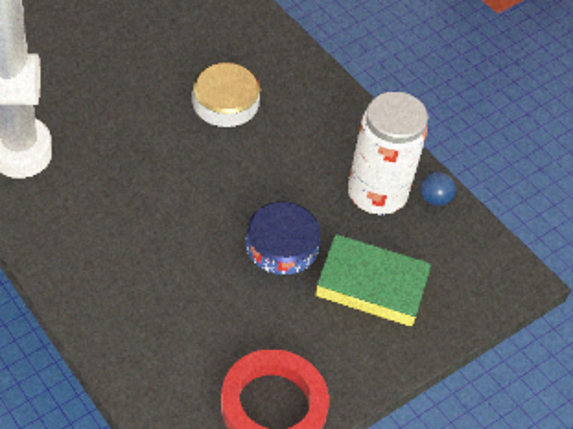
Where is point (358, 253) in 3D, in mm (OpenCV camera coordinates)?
(80, 44, 1377)

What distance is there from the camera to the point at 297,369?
50.69 inches

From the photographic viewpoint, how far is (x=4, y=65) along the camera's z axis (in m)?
1.28

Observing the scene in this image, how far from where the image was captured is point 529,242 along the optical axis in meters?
2.24

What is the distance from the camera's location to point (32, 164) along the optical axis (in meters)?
1.41

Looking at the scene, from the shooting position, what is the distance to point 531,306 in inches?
54.72

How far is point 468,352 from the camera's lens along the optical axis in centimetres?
134.8

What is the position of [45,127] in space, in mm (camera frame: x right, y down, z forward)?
(-297, -108, 1433)

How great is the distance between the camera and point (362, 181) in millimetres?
1403

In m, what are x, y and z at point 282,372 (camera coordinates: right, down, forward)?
(-0.005, 0.173, 1.301)

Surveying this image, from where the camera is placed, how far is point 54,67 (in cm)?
153.7

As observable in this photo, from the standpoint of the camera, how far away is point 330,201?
144.9 cm
